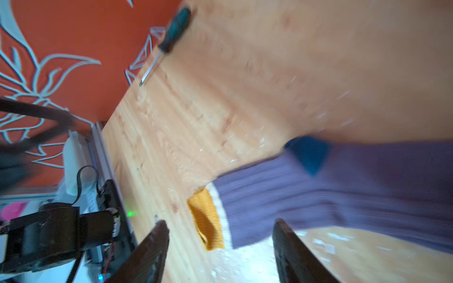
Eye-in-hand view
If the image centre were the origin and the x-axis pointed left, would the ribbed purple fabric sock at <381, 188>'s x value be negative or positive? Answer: Negative.
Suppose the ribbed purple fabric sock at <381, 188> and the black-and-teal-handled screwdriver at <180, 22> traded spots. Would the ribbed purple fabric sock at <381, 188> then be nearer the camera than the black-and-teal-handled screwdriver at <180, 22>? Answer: No.
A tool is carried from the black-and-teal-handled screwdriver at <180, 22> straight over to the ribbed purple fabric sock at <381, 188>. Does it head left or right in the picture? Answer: Right.
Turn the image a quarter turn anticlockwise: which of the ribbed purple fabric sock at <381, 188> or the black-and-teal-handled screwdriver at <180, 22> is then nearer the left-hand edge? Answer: The black-and-teal-handled screwdriver.
